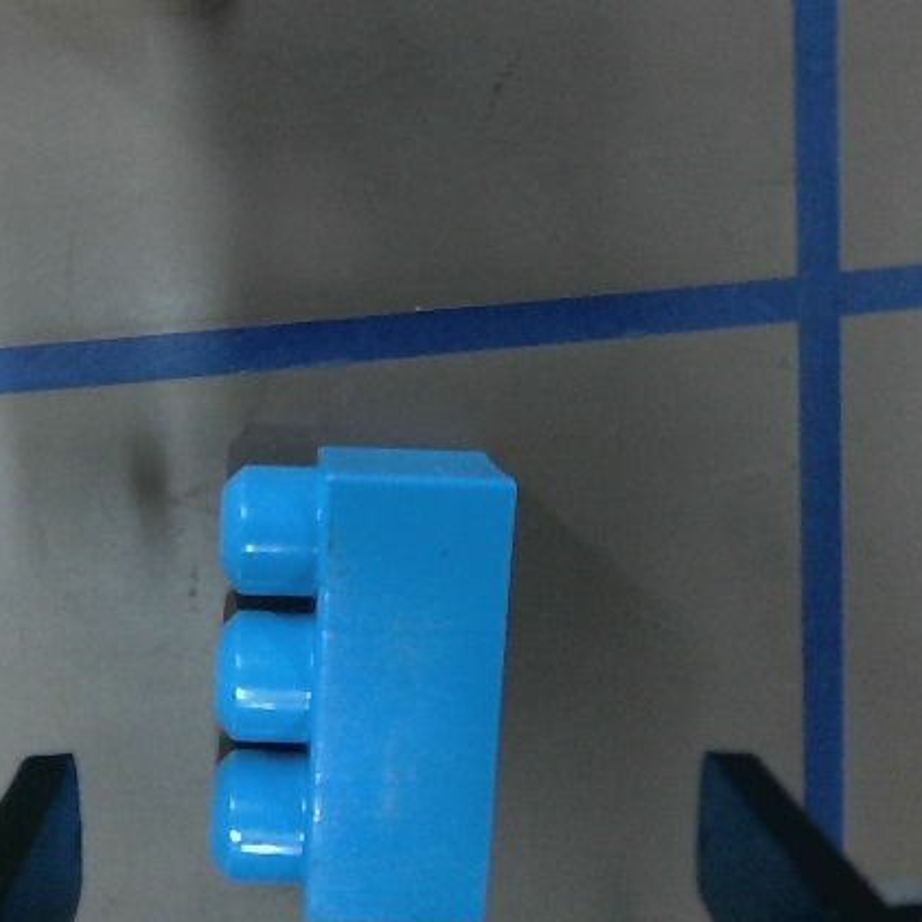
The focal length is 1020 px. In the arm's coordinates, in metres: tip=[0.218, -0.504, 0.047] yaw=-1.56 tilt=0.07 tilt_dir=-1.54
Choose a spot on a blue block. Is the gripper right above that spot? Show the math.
Blue block: pixel (366, 690)
Going straight down, the gripper lands at: (368, 684)
Gap right in the image ≈ -0.001 m
Gap up in the image ≈ -0.002 m
Image right, in the arm's axes = (cos(yaw), sin(yaw)) = (cos(-1.56), sin(-1.56)) = (0.011, -1.000)
Image up, in the arm's axes = (-sin(yaw), cos(yaw)) = (1.000, 0.011)
Move = gap right * image right + gap up * image up = -0.001 * (0.011, -1.000) + (-0.002) * (1.000, 0.011) = (-0.002, 0.001) m
New position = tip + move = (0.218, -0.504) + (-0.002, 0.001) = (0.216, -0.503) m
Distance to move = sqrt((-0.002)^2 + 0.001^2) = 0.002 m
Lined up (within 0.02 m)? 0.002 < 0.02, so yes
